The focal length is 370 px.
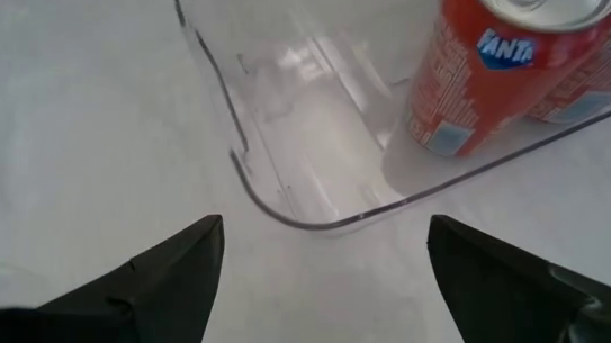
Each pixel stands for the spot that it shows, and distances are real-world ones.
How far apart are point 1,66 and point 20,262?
0.177 m

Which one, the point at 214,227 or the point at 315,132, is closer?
the point at 214,227

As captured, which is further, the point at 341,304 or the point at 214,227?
the point at 341,304

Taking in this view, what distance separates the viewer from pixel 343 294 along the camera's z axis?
232mm

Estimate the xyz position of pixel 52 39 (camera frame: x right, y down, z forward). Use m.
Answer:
(-0.225, -0.117, 0.313)

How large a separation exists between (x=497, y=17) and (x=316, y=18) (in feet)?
0.602

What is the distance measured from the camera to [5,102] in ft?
0.979

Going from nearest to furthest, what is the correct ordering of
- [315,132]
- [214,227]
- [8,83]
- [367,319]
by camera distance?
[214,227]
[367,319]
[315,132]
[8,83]

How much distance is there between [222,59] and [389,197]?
0.563 ft

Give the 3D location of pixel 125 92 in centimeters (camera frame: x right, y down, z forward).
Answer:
(-14.7, -6.4, 29.1)

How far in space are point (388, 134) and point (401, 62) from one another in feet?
0.199

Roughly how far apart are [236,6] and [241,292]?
23.2 centimetres

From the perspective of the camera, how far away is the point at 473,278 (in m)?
0.086

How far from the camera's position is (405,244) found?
23.8cm

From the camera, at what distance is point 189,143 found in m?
0.272

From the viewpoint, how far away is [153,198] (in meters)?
0.262

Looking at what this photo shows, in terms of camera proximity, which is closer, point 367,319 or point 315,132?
point 367,319

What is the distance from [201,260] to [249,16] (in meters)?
0.269

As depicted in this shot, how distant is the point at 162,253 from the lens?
74mm

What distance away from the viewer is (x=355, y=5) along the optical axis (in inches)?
11.66

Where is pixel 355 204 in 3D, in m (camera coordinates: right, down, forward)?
(0.034, 0.022, 0.248)

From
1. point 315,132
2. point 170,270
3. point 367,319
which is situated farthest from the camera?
point 315,132

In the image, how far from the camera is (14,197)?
272 mm
